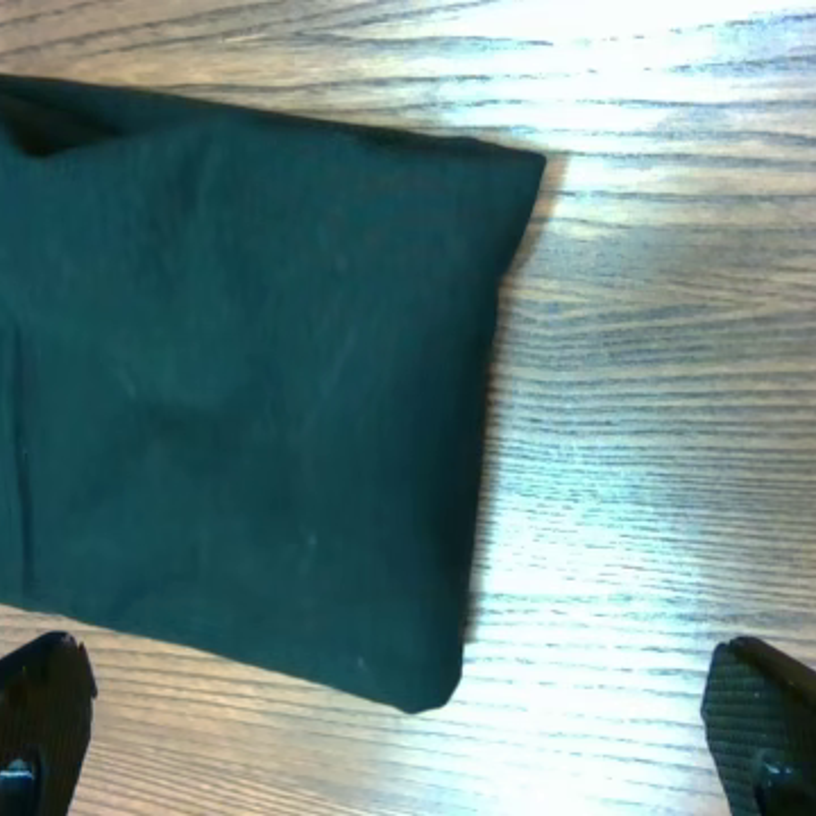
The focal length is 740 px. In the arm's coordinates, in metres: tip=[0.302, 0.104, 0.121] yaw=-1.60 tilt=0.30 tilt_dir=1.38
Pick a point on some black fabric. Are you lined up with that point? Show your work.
Black fabric: at (98, 309)
Going straight down, the gripper lands at: (532, 365)
Offset right in the picture ≈ -0.137 m
Offset up in the picture ≈ 0.008 m
Picture right, in the arm's axes = (cos(yaw), sin(yaw)) = (cos(-1.60), sin(-1.60)) = (-0.029, -1.000)
Picture up, in the arm's axes = (-sin(yaw), cos(yaw)) = (1.000, -0.029)
Move = offset right × picture right + offset up × picture up = -0.137 × (-0.029, -1.000) + 0.008 × (1.000, -0.029) = (0.012, 0.137) m
Goal = tip + move = (0.302, 0.104) + (0.012, 0.137) = (0.314, 0.241) m
Length of the move = √(0.012² + 0.137²) = 0.138 m
Lined up (within 0.02 m)? 0.138 ≥ 0.02, so no
